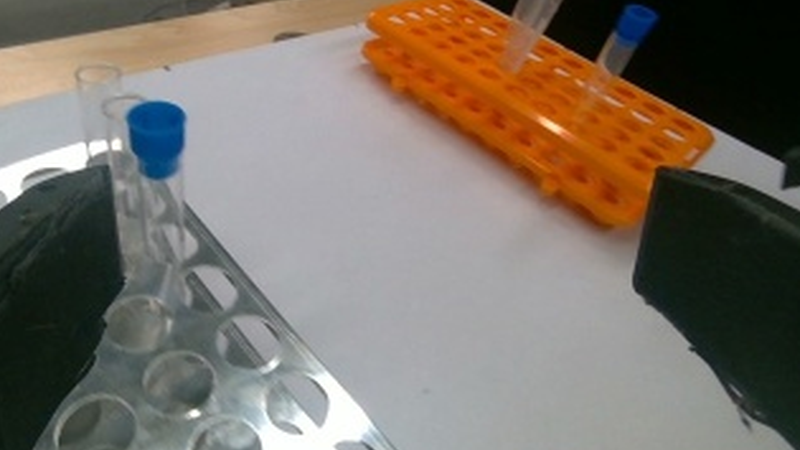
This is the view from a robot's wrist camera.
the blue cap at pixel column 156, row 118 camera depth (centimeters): 15.6
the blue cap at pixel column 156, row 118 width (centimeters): 1.5
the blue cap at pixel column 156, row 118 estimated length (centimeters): 2.2
